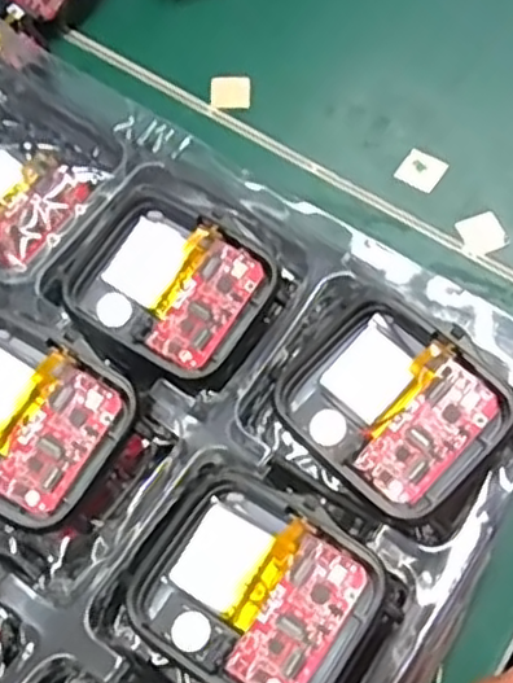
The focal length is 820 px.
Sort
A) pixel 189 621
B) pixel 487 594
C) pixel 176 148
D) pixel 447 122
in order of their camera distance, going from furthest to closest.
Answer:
pixel 447 122 > pixel 487 594 > pixel 176 148 > pixel 189 621

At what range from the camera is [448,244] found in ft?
0.973

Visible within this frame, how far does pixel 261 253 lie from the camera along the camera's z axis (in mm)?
189

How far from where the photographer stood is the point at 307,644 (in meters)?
0.150

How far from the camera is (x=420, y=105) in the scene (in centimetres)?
32.6

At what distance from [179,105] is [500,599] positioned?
0.708 feet

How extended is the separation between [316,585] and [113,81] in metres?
0.247

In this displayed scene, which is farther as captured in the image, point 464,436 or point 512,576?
point 512,576

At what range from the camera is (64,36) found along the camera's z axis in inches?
13.49

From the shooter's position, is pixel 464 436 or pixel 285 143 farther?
pixel 285 143

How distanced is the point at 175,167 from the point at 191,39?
0.162 metres

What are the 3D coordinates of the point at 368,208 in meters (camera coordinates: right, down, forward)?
(0.041, -0.048, 0.304)

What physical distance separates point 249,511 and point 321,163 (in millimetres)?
182

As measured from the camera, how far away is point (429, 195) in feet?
1.006

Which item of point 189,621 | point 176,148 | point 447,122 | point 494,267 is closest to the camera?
point 189,621

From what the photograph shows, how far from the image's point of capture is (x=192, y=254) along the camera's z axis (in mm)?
193

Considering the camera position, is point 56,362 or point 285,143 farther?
point 285,143

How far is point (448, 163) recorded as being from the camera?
1.025 feet

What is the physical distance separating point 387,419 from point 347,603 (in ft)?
0.125

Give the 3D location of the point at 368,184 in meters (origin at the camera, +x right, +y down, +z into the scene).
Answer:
(0.042, -0.058, 0.309)

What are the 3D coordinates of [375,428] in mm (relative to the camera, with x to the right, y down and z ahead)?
(24, 18, 168)

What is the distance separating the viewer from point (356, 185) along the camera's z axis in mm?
309

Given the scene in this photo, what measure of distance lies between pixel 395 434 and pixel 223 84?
207mm
